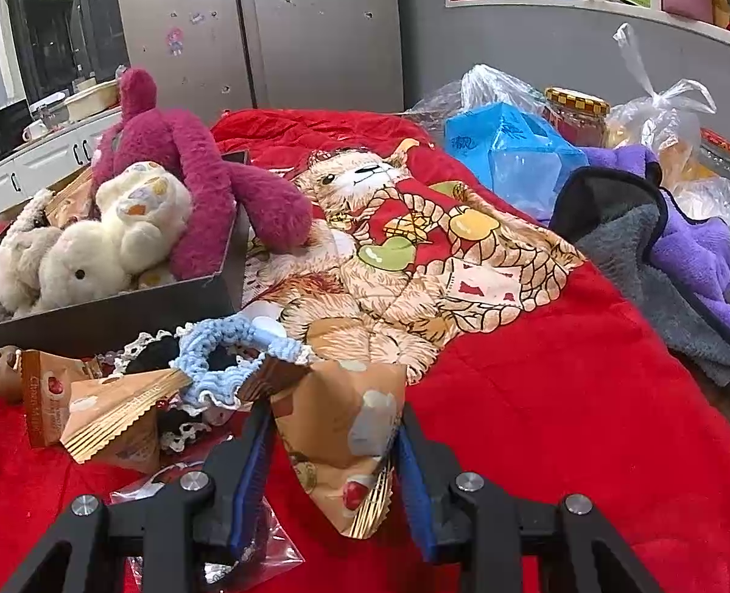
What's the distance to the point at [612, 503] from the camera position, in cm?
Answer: About 10.8 cm.
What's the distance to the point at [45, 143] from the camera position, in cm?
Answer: About 118.5 cm.
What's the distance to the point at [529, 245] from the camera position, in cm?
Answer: About 22.2 cm.
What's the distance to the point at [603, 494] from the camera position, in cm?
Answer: About 11.3 cm.
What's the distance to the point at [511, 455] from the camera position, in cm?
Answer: About 13.3 cm.
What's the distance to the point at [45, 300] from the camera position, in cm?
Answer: About 17.6 cm.
